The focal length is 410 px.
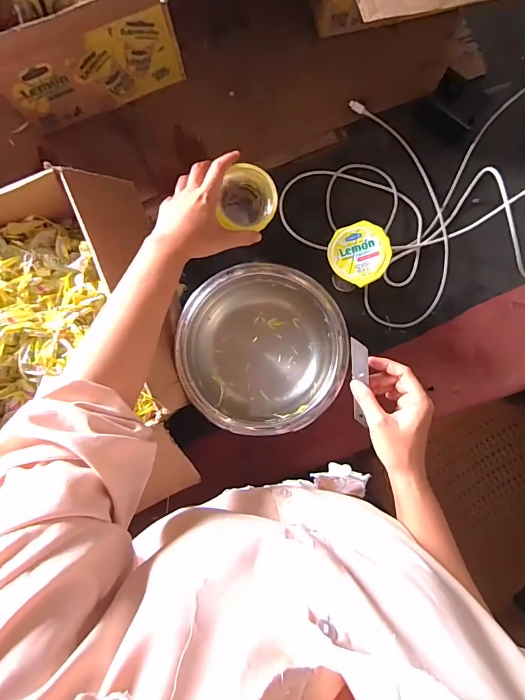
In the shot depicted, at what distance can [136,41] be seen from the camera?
1.779ft

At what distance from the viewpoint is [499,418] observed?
1.029 m

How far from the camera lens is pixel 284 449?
62.7 cm

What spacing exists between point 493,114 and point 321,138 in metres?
0.247

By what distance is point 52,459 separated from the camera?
0.900ft

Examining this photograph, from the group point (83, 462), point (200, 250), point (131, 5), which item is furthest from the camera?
point (131, 5)

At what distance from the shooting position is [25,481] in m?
0.266

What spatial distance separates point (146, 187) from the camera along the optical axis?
0.625 metres

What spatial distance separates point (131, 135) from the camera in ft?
2.076

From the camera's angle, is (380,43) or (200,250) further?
(380,43)

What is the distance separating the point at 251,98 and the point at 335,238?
11.63 inches

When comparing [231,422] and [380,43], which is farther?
[380,43]

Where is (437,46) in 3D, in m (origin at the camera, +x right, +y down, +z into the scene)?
(0.271, -0.472, 0.638)

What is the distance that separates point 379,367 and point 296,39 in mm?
540

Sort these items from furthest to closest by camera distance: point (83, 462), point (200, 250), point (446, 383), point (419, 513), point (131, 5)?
1. point (446, 383)
2. point (131, 5)
3. point (200, 250)
4. point (419, 513)
5. point (83, 462)

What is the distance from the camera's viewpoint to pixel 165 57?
58.3cm

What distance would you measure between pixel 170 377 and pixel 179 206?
216 mm

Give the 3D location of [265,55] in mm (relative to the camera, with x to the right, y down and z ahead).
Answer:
(5, -451, 628)

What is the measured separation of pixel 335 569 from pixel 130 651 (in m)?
0.130

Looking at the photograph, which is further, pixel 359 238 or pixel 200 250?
pixel 359 238

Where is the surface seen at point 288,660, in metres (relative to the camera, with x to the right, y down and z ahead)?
(0.013, 0.160, 0.211)

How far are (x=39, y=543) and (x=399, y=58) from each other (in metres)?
0.762

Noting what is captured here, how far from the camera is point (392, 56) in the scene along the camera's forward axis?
630 mm
